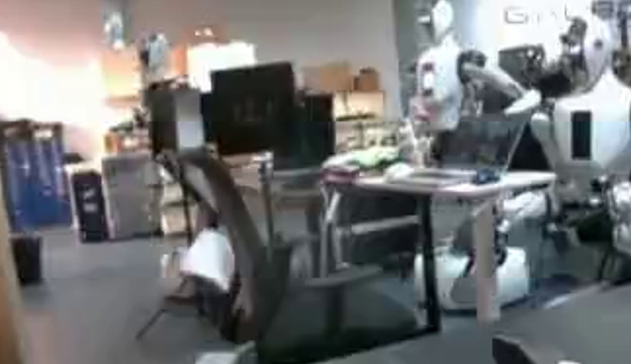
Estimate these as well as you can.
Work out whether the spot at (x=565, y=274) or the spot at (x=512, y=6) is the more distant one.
Farther: the spot at (x=512, y=6)

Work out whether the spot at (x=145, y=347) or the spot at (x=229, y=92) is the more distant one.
Farther: the spot at (x=145, y=347)

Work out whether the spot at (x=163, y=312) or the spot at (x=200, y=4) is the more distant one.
Farther: the spot at (x=200, y=4)

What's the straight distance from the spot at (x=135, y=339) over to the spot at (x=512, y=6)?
Approximately 5.08 metres.

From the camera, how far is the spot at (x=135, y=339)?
The spot at (x=135, y=339) sits about 3.62 metres away.

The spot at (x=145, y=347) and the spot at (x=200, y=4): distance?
That's roughly 4.51 metres.

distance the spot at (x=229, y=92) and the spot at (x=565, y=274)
Approximately 2.12 metres.

